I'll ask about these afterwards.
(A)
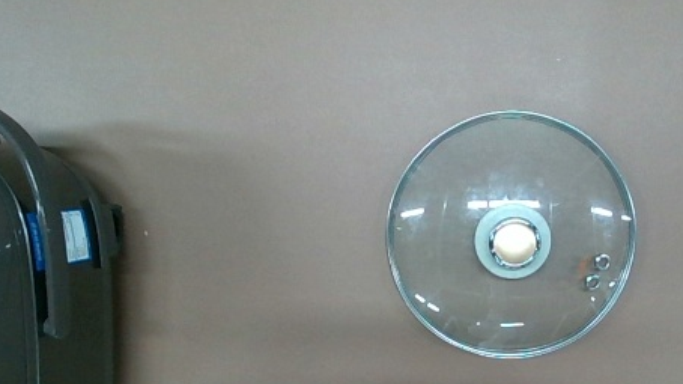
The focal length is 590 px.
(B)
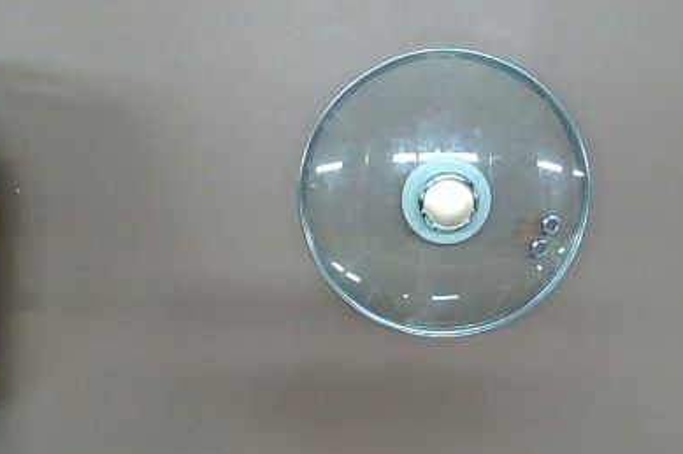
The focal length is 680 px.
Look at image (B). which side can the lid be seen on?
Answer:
Right
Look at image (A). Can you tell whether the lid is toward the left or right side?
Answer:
Right
